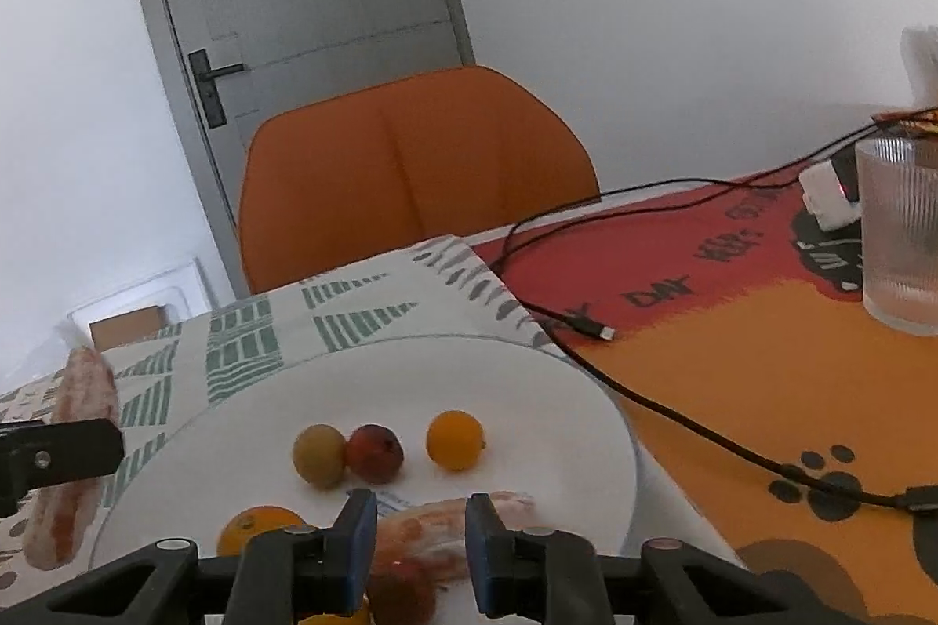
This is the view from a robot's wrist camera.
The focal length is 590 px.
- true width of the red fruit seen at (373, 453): 2.5 cm
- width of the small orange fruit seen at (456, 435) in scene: 2.4 cm
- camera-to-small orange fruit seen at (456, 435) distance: 23.8 cm
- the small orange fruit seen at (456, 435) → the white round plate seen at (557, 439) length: 4.2 cm
